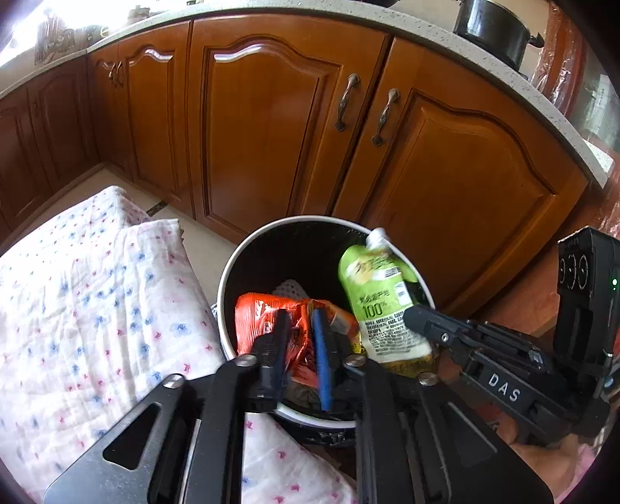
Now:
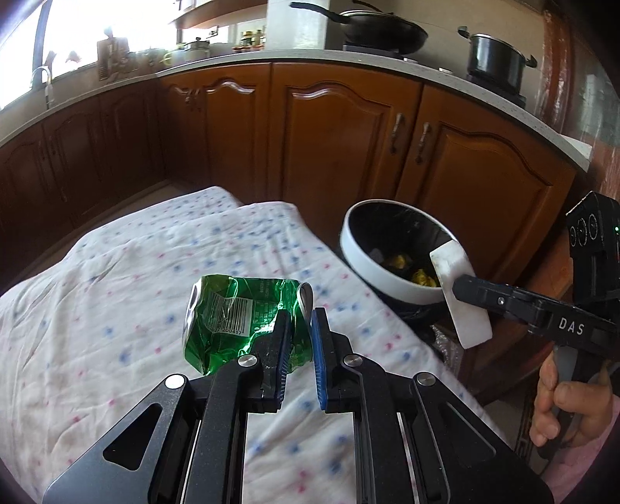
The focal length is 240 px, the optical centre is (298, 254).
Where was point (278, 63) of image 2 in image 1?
[200, 19]
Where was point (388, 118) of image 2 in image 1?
[336, 81]
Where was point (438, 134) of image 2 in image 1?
[409, 106]
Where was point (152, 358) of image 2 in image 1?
out of view
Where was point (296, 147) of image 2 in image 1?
[217, 123]
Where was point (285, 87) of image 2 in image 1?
[205, 49]
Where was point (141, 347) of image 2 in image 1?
out of view
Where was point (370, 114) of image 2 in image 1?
[310, 76]
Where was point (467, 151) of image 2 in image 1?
[450, 134]
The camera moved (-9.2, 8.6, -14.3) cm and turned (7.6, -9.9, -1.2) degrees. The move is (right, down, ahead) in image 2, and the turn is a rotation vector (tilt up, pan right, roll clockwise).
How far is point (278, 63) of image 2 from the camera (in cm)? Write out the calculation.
In image 1: (200, 19)
Lens distortion: too large to triangulate
Depth ≈ 54.3 cm
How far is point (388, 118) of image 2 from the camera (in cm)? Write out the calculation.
In image 1: (336, 81)
Lens distortion: too large to triangulate
Depth ≈ 48.5 cm
